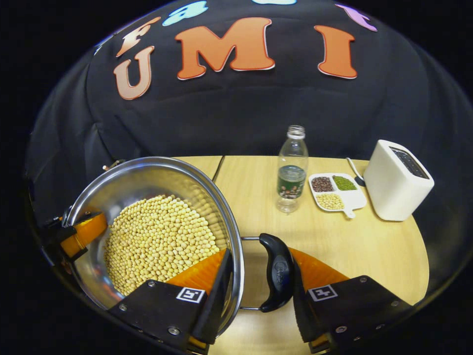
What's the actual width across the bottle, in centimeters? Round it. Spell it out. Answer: five centimetres
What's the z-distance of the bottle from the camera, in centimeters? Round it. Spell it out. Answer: twenty-six centimetres
